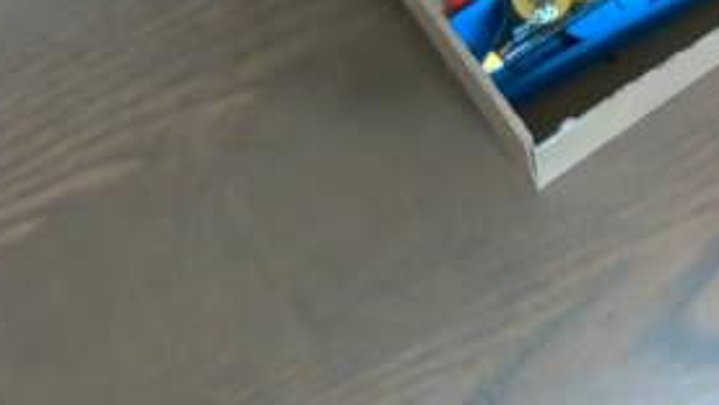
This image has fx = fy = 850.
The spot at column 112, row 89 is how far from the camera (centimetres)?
48.5 cm.
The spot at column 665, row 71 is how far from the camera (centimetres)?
32.3 cm.
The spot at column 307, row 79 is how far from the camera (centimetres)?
45.8 cm.
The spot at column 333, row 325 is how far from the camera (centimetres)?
43.4 cm.
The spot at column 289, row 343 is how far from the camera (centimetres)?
43.8 cm.
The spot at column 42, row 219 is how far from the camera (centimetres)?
48.3 cm.
